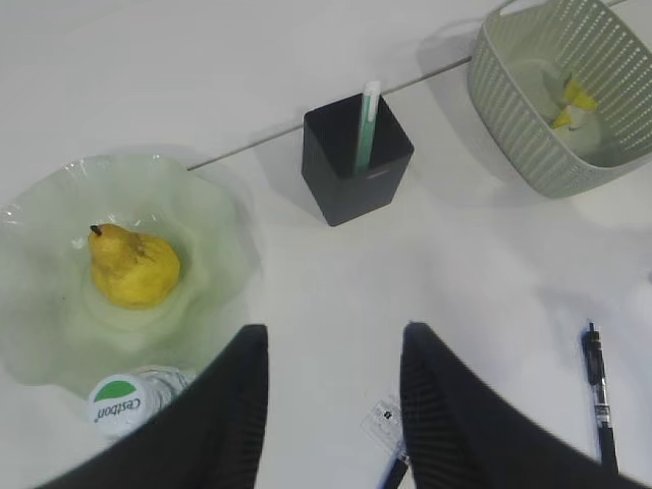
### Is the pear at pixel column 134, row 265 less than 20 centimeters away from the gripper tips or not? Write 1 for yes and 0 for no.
0

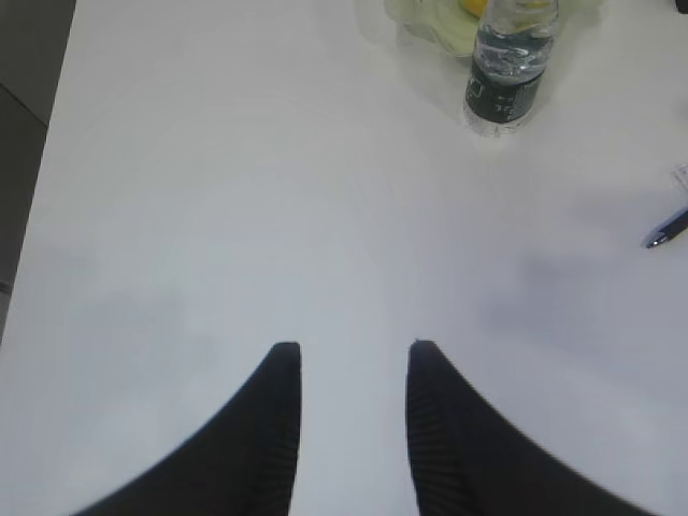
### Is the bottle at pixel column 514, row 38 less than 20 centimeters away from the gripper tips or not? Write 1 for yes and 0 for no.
0

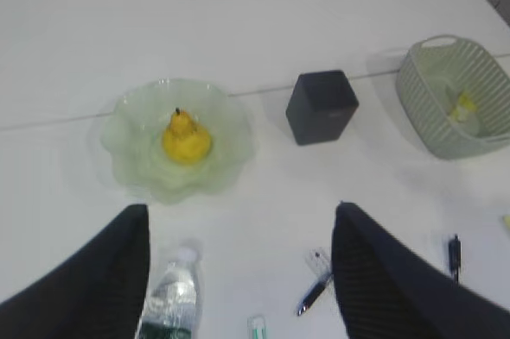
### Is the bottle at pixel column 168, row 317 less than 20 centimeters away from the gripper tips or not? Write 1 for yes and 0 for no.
0

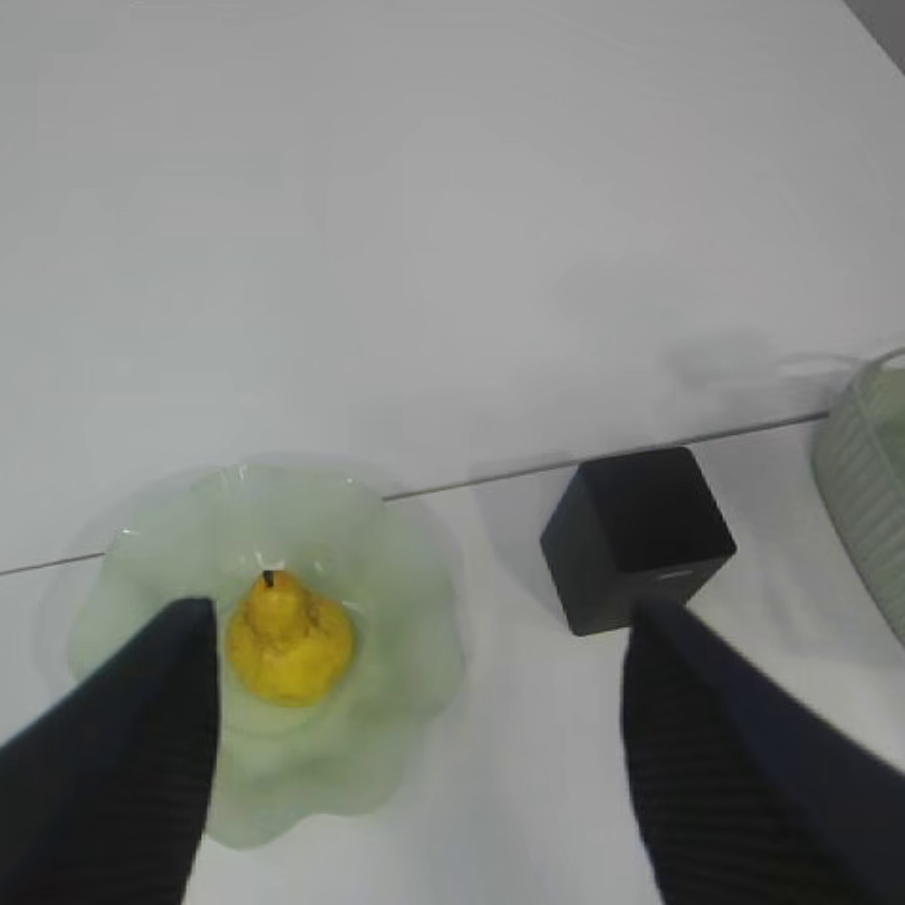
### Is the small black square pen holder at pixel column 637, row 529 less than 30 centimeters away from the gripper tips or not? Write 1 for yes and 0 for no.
0

